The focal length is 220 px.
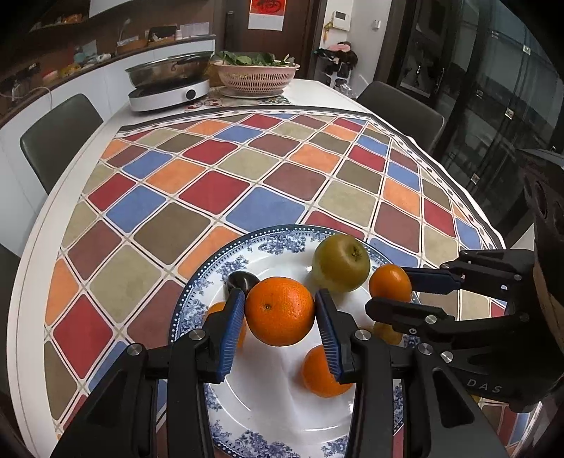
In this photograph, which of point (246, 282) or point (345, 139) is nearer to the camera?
point (246, 282)

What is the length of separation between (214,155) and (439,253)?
1.163 feet

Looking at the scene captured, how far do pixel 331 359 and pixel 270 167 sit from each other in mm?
269

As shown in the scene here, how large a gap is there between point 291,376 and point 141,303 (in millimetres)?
140

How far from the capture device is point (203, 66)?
42.0 centimetres

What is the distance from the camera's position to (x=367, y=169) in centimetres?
32.8

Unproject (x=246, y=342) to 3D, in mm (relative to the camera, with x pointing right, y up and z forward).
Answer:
(-25, -78, 150)

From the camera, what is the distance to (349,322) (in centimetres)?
8.7

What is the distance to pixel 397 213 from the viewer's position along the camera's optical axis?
268 mm

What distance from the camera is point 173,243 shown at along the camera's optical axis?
0.663ft

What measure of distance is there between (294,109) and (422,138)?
39.1cm

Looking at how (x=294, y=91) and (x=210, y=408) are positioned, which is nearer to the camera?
(x=210, y=408)

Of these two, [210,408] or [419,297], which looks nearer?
[210,408]

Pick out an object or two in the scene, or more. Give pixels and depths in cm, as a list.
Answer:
- large round orange [279,311]: 10.6 cm
- blue-patterned white porcelain plate [197,292]: 16.1 cm

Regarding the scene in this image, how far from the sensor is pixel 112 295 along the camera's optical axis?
0.157 meters

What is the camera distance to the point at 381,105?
1.955ft

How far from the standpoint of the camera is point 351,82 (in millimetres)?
1551

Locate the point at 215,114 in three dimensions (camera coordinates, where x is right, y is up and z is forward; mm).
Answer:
(-146, 285, 421)
